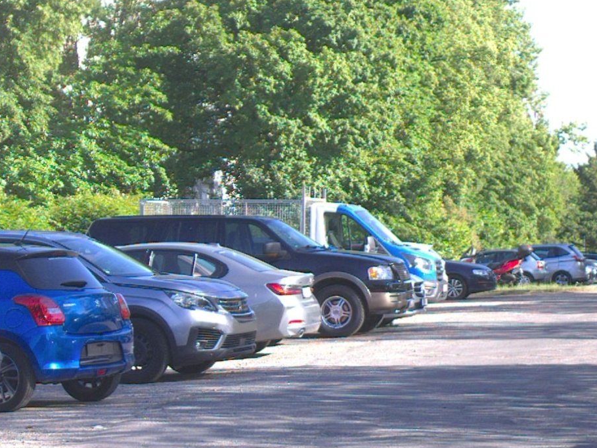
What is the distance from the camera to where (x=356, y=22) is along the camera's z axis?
252 feet

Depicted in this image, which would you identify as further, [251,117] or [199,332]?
[251,117]

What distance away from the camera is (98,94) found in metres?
74.6

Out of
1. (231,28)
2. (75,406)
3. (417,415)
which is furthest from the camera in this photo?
(231,28)

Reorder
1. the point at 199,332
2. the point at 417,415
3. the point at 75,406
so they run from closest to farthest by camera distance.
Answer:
the point at 417,415
the point at 75,406
the point at 199,332

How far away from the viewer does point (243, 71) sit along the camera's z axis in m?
75.5

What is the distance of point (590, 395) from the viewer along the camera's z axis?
20257 mm

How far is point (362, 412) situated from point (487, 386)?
119 inches

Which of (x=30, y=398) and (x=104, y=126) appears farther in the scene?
(x=104, y=126)

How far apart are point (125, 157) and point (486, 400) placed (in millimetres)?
53439

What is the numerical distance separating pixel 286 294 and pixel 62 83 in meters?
47.4

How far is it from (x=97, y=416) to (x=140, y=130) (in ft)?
187

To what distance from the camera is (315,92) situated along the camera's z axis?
76185mm

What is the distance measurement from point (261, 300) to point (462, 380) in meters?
2.86

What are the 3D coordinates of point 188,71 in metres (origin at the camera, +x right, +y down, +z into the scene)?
(-3.89, -5.33, 79.20)

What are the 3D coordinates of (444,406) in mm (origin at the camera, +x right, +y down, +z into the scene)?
(1235, 1539, 19102)

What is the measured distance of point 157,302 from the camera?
77.1ft

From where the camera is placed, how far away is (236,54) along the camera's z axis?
75832 millimetres

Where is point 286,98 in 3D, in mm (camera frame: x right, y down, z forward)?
(-406, -4201, 76184)

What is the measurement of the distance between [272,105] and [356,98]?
116 inches

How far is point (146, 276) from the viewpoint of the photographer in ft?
77.6

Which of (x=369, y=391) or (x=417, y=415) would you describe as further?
(x=369, y=391)

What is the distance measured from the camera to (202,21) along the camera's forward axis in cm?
7609
